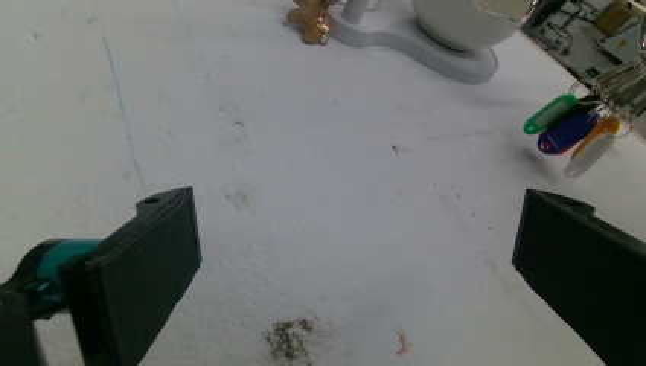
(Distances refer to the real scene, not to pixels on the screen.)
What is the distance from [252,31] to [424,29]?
211 mm

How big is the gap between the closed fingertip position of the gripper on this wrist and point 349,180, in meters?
0.10

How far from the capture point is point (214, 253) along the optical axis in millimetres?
152

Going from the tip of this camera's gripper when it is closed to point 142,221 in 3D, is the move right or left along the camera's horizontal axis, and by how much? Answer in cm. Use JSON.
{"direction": "left", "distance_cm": 4.8}

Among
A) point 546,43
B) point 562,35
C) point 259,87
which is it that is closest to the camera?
point 259,87

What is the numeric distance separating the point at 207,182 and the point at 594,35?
536.5 centimetres

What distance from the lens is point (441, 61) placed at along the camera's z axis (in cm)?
35.6

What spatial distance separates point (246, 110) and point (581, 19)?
552.2cm

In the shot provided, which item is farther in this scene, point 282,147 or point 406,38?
point 406,38

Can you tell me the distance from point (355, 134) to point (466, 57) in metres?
0.23

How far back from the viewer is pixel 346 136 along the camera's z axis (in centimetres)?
23.8

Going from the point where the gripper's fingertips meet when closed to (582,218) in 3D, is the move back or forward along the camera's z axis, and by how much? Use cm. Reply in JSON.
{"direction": "back", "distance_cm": 3.9}

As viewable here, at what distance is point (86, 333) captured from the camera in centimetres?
5.4

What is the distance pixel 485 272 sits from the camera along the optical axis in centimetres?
20.9

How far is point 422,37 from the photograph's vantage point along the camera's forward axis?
36.9 centimetres

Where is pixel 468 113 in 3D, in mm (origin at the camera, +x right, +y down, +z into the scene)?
(146, -70, 332)

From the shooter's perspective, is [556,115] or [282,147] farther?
[556,115]

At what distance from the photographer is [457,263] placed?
0.20 meters

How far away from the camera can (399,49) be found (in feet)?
1.17

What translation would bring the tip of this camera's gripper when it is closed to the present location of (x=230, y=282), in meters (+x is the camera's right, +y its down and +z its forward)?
(-0.051, 0.037, 0.034)

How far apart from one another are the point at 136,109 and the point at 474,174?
9.70 inches

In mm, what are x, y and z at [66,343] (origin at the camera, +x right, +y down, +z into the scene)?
(-79, 49, 101)

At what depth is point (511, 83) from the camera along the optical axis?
43.1 cm

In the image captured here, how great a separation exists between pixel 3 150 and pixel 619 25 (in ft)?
17.88

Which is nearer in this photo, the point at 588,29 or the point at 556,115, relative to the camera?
the point at 556,115

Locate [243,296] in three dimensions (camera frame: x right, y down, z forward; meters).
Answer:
(-0.035, 0.050, 0.145)

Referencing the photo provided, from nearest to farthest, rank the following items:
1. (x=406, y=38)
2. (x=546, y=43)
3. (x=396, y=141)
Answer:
1. (x=396, y=141)
2. (x=406, y=38)
3. (x=546, y=43)
